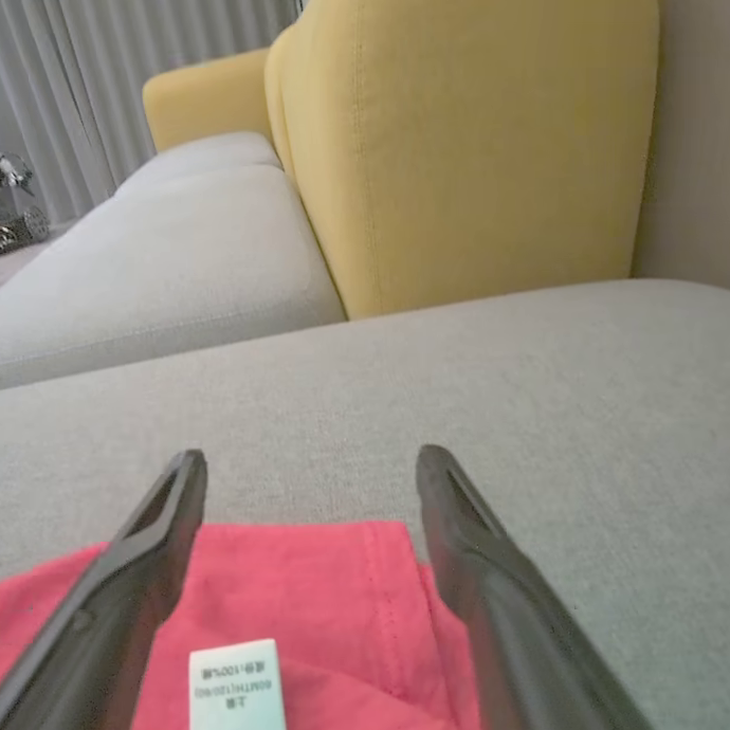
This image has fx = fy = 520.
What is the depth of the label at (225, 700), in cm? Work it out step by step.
Actual size ≈ 2.6 cm
Opposite edges: (189, 700), (283, 700)
Size in the image = 283 − 189 = 94 px
Distance from the camera = focal length × actual size / size in the image = 520 × 2.6 / 94 = 14.4 cm
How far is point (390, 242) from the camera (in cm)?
53.1
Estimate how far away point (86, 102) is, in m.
3.151
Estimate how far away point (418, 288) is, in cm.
55.4
